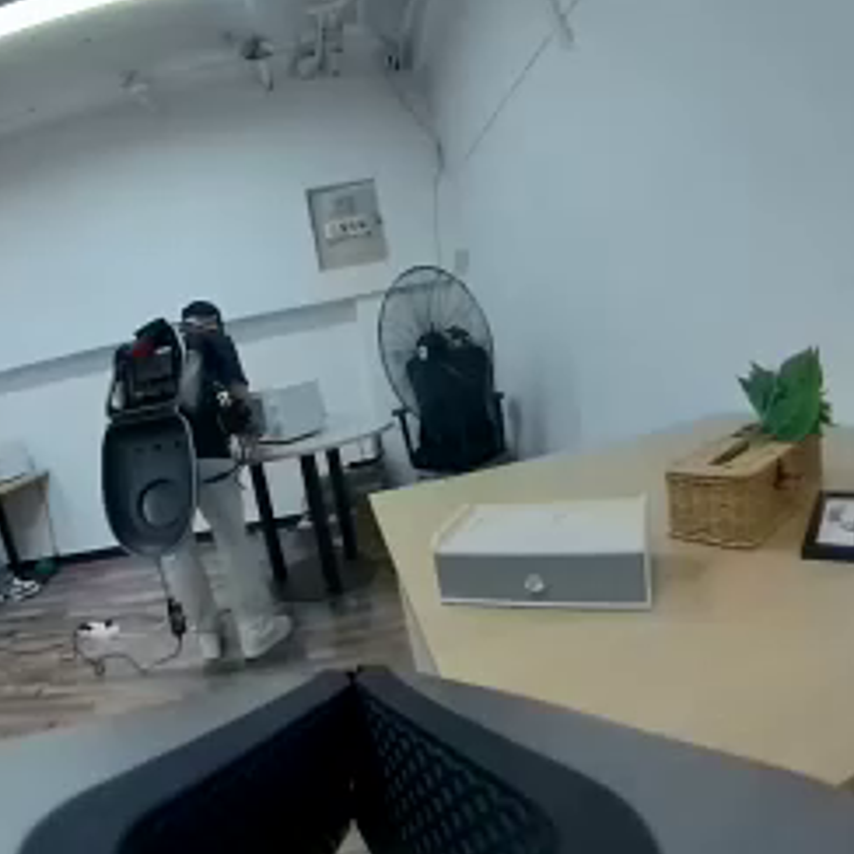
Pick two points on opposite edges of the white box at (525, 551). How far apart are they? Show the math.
Real span: about 23.7 cm
Endpoints: (435, 551), (649, 551)
Span in the image = 649 - 435 = 214 px
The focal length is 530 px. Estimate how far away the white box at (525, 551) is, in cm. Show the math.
Distance = focal length * real span / span in the image = 530 * 23.7 / 214 = 58.7 cm
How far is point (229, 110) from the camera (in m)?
3.190
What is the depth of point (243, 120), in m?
3.206
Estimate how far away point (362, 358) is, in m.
3.449
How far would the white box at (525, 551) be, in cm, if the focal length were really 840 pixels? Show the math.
Distance = focal length * real span / span in the image = 840 * 23.7 / 214 = 93.0 cm
